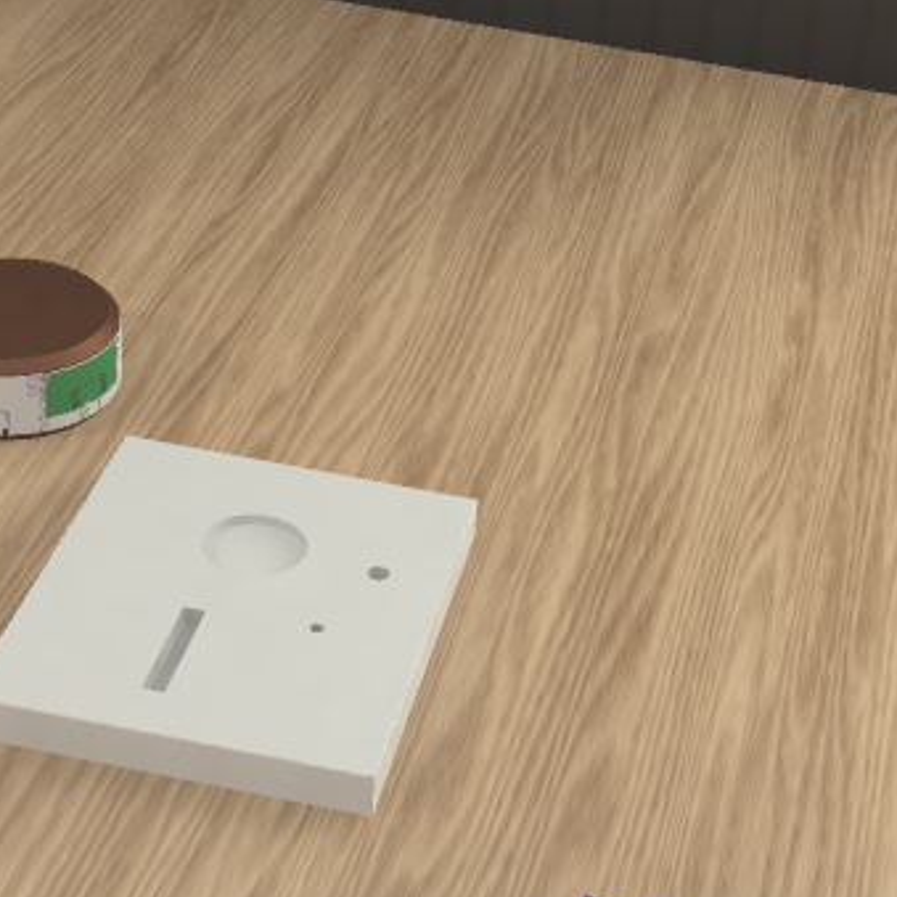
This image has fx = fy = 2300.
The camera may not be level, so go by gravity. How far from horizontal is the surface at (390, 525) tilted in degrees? 0
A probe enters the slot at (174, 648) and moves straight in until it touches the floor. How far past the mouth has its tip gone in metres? 0.007
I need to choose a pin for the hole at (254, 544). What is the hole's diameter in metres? 0.037
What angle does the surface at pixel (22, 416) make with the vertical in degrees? 0
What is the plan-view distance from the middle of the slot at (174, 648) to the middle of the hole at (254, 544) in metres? 0.064
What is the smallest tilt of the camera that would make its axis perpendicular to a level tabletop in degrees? 57
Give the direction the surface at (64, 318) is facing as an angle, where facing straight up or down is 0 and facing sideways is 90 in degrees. 0
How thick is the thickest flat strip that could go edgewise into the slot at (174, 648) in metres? 0.008
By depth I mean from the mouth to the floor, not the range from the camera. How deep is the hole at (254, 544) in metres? 0.004
